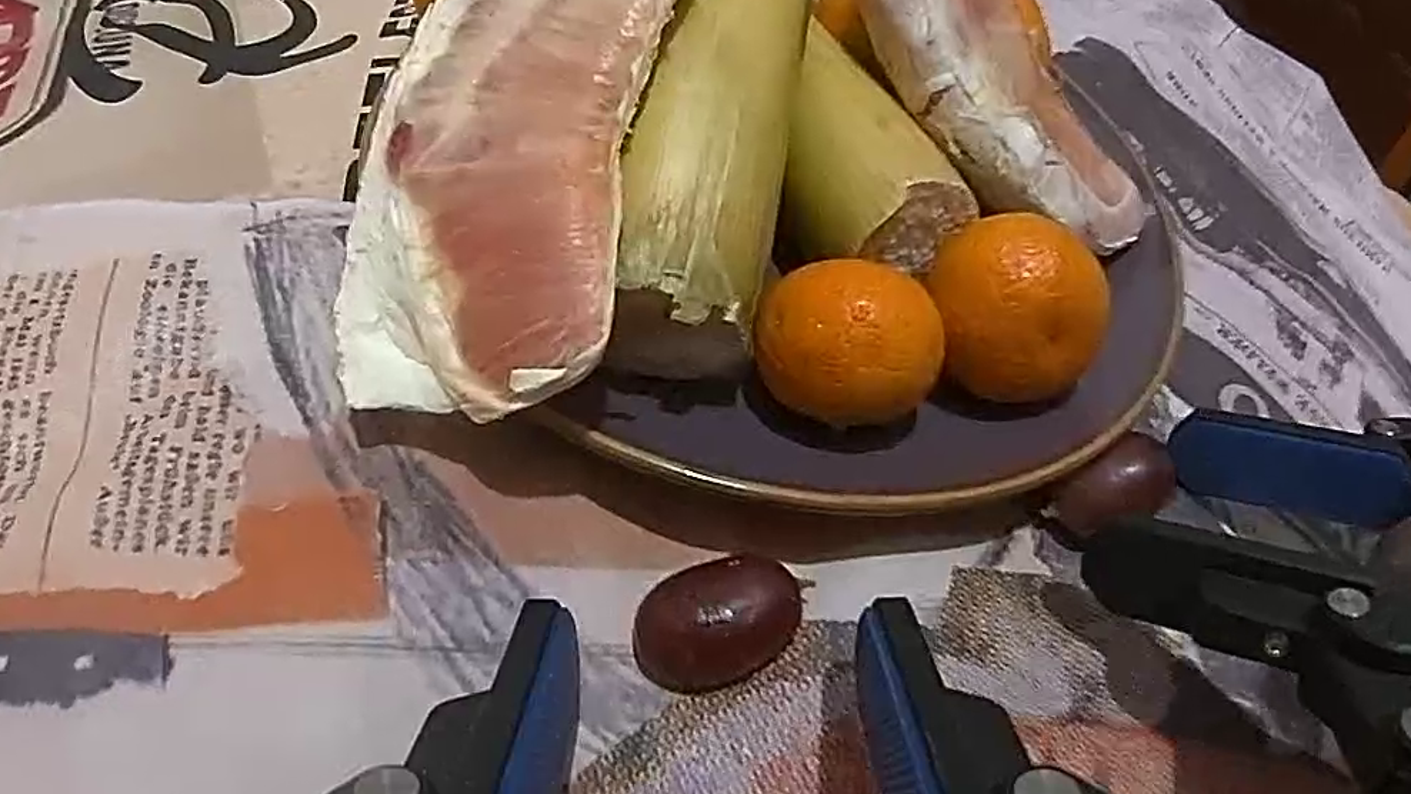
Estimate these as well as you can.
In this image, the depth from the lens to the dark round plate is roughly 15.7 centimeters.
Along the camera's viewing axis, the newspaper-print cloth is 11.4 centimeters out.
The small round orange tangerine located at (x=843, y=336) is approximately 3.3 centimeters in width.
